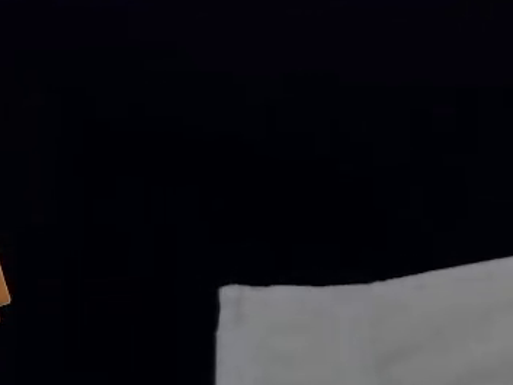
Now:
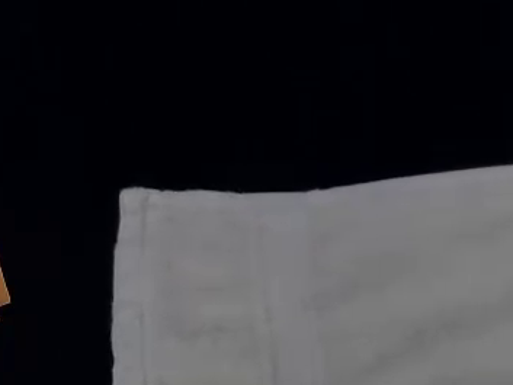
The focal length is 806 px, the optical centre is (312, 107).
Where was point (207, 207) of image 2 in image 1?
[289, 297]
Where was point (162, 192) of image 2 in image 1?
[253, 288]
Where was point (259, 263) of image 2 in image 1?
[332, 338]
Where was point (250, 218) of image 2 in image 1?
[324, 305]
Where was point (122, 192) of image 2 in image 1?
[220, 289]
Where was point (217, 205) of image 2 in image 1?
[297, 296]
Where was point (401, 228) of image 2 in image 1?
[445, 306]
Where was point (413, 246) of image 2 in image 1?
[455, 319]
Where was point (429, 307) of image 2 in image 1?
[468, 364]
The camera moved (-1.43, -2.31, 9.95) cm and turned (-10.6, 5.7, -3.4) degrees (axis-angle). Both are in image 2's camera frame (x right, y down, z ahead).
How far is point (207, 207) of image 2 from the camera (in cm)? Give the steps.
Match in image 1: (289, 297)
Lens distortion: too large to triangulate
Estimated depth ≈ 36.7 cm
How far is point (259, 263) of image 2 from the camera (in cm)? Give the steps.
Match in image 1: (332, 338)
Lens distortion: too large to triangulate
Estimated depth ≈ 35.3 cm
